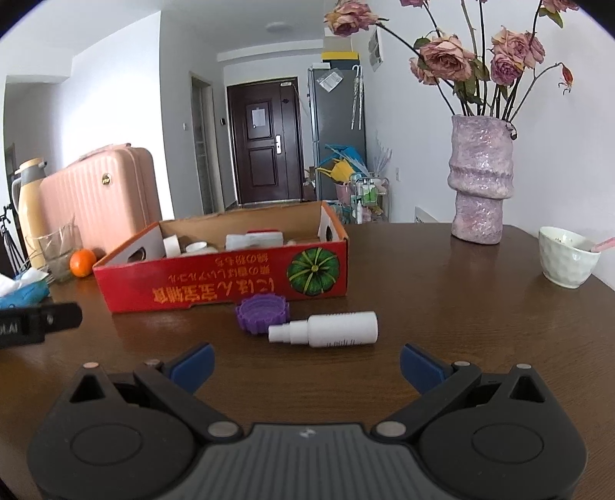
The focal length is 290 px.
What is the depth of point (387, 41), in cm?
136.9
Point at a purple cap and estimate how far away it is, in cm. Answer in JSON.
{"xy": [261, 311], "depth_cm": 27.9}
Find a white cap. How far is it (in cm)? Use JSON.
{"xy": [293, 332], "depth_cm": 25.0}
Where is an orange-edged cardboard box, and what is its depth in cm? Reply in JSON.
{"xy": [135, 278], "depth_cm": 30.3}
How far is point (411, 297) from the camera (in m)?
0.326
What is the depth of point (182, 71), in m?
2.408
